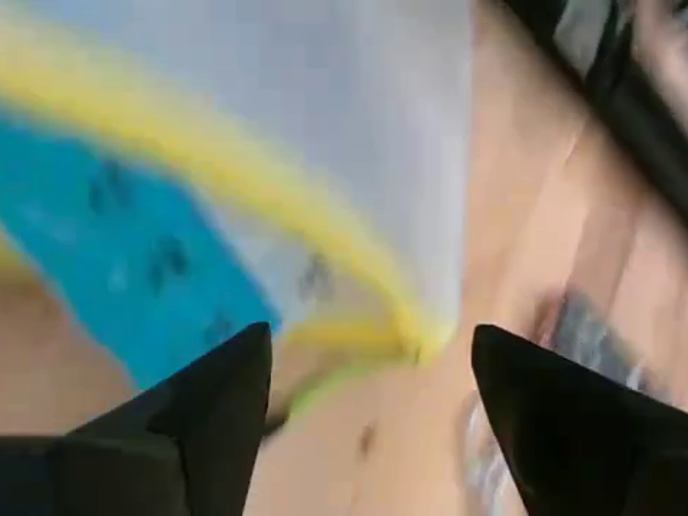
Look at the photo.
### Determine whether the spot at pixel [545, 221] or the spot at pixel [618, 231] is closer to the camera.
the spot at pixel [545, 221]

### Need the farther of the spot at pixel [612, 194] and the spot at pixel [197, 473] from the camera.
the spot at pixel [612, 194]

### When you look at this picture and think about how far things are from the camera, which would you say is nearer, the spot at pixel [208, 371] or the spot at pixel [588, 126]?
the spot at pixel [208, 371]

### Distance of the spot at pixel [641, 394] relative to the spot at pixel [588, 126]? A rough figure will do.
around 32 centimeters

